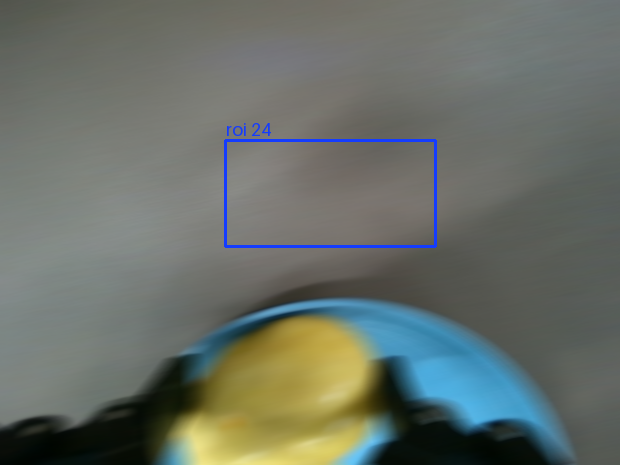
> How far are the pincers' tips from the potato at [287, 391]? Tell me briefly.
Around 29 mm, I'd say.
